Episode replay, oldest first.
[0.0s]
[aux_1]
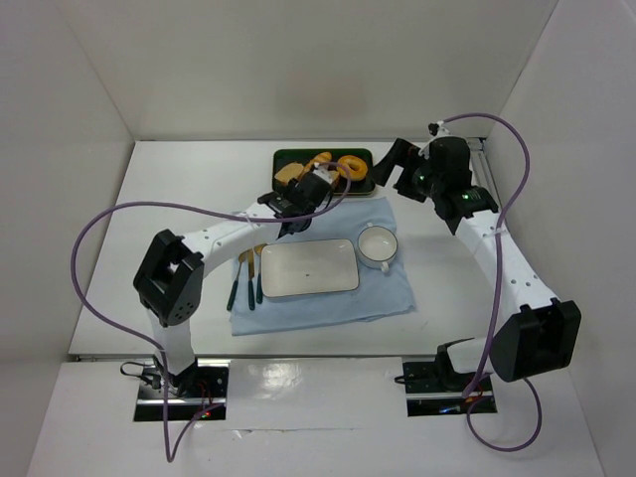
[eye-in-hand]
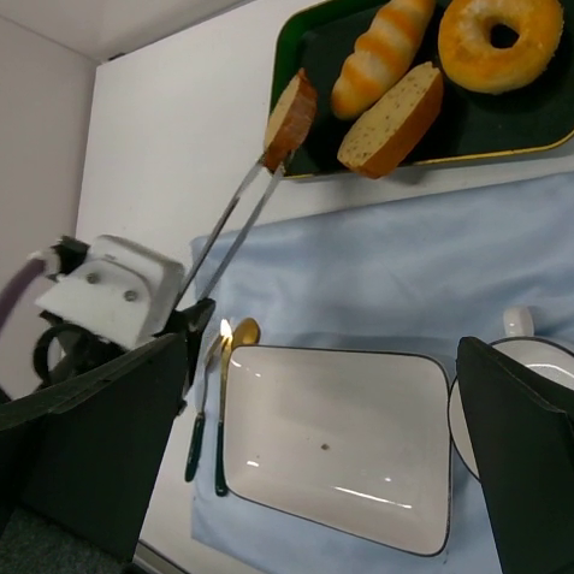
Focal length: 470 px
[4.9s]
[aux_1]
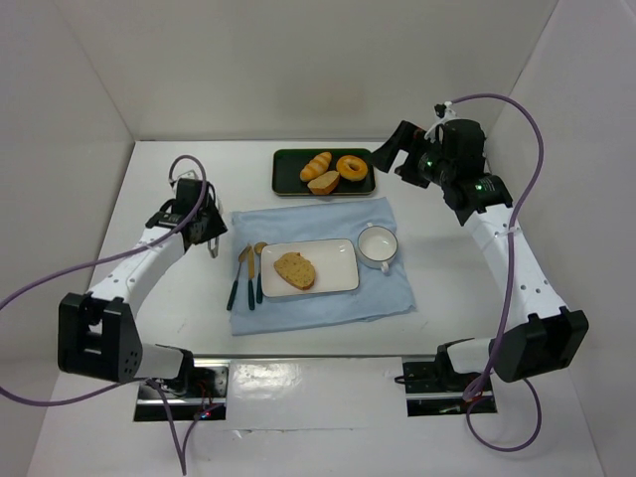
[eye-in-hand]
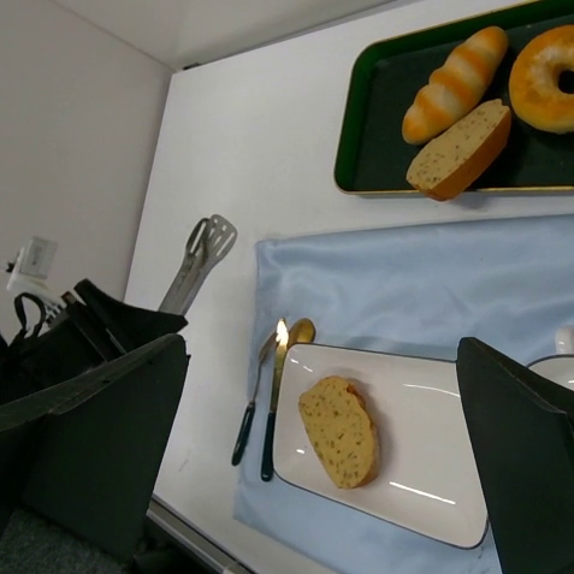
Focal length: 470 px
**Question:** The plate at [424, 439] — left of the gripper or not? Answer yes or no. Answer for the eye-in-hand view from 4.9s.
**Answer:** no

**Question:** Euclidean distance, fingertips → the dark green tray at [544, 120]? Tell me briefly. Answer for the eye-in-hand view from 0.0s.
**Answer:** roughly 29.6 cm

